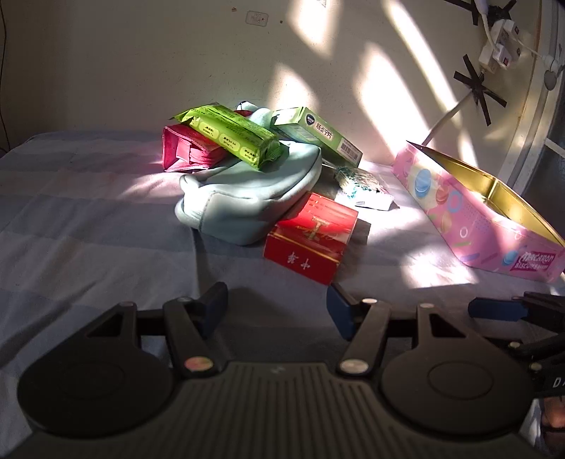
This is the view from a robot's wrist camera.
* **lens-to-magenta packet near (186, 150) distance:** 27.4 cm.
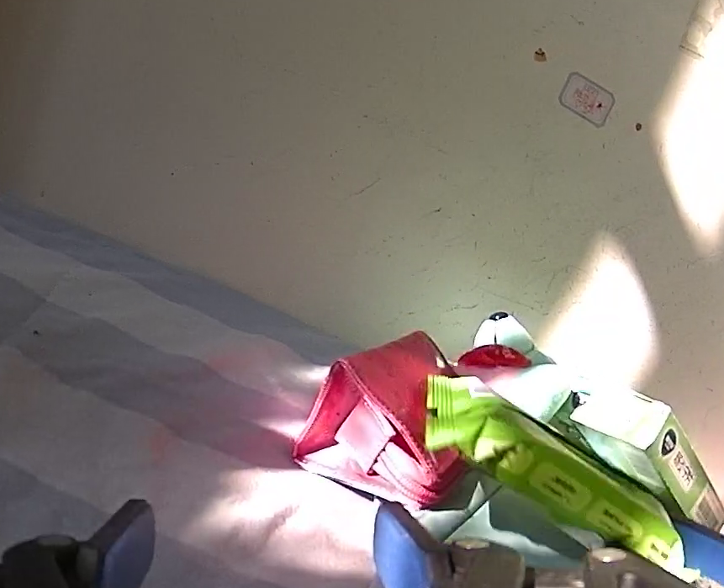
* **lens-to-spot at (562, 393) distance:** 32.3 cm.
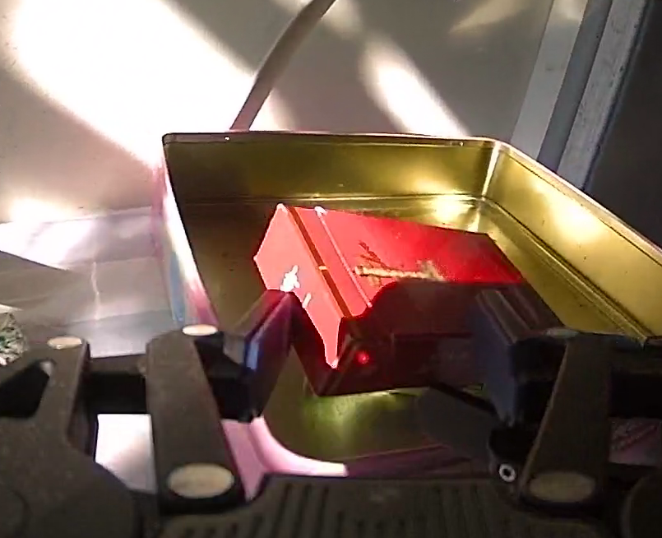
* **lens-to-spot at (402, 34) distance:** 51.9 cm.
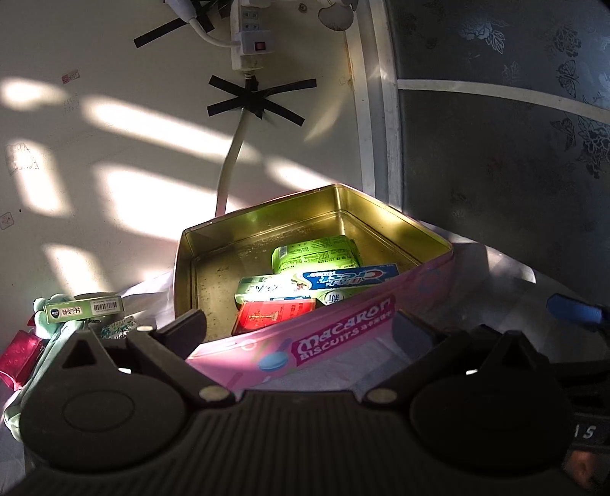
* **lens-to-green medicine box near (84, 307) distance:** 31.1 cm.
